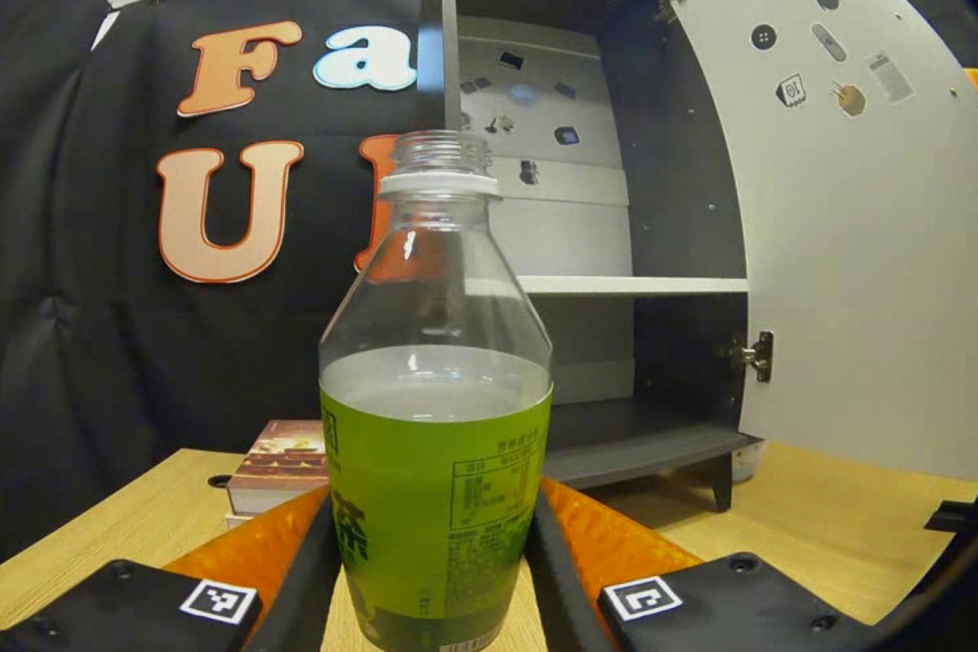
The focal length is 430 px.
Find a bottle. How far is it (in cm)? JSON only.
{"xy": [433, 475], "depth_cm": 8.9}
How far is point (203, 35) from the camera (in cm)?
76.1
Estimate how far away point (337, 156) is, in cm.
78.1
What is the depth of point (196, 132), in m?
0.744
